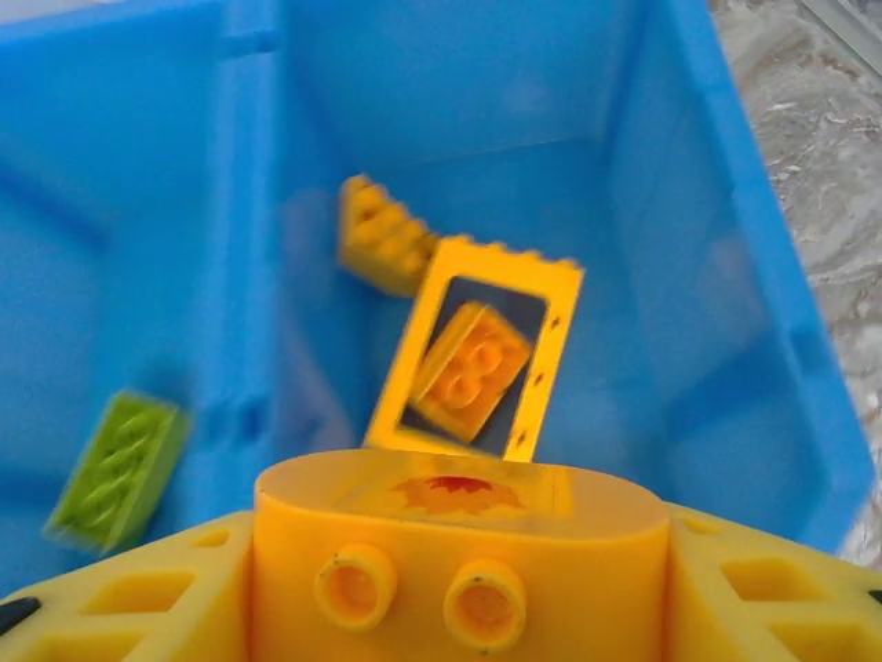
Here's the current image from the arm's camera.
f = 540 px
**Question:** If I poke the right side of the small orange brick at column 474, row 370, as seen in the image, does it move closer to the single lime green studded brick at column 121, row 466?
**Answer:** yes

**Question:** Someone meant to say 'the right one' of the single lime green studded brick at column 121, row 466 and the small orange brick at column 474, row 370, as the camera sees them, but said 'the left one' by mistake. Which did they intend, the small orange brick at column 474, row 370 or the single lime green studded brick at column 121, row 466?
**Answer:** the small orange brick

